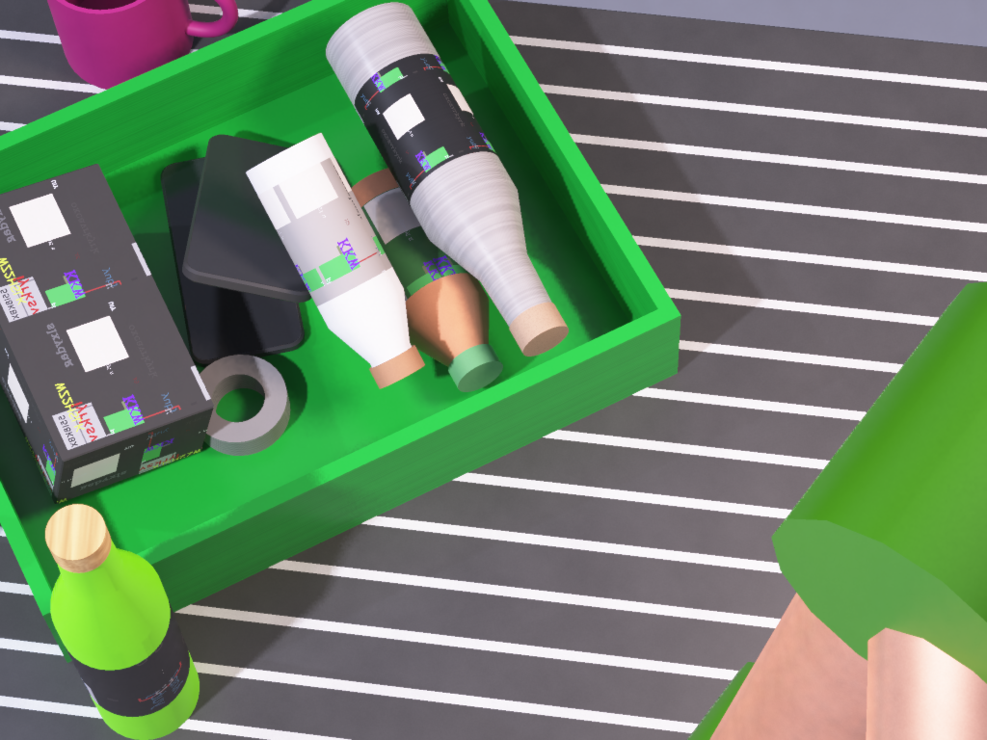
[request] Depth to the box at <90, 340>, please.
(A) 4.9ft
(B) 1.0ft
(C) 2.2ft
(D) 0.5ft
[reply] A
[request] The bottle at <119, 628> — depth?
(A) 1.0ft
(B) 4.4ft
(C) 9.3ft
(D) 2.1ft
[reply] B
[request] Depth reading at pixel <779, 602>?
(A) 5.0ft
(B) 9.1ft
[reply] A
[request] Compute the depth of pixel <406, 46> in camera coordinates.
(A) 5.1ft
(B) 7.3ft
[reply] A
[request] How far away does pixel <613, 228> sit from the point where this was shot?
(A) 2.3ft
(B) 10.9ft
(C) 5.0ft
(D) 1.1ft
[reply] C
